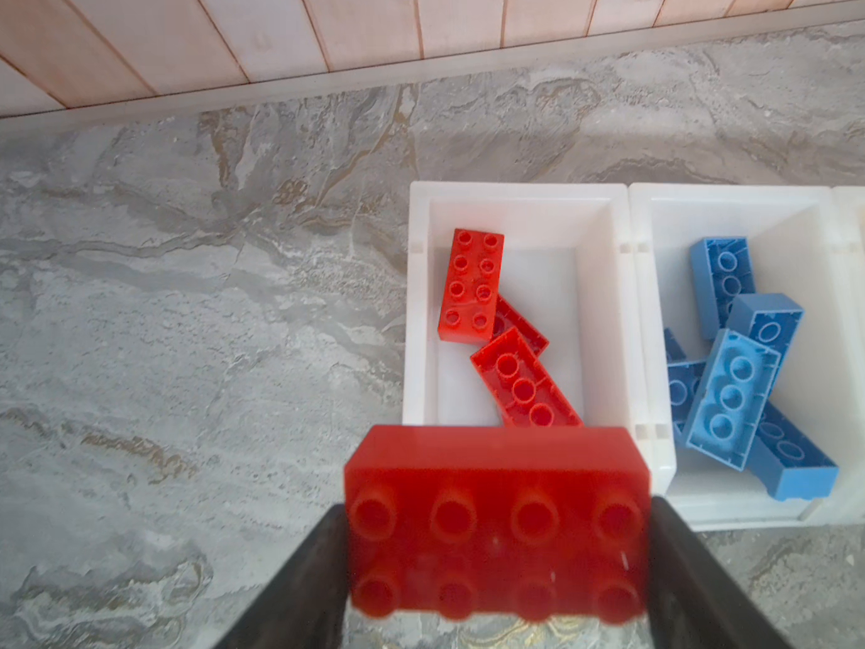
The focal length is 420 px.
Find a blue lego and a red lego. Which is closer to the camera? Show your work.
Blue lego: pixel (794, 469), depth ≈ 22.2 cm
Red lego: pixel (496, 519), depth ≈ 8.7 cm
Depths: 8.7 < 22.2
Closer to the camera: red lego
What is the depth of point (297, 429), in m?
0.271
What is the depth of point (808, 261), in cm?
24.8
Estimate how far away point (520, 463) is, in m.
0.089
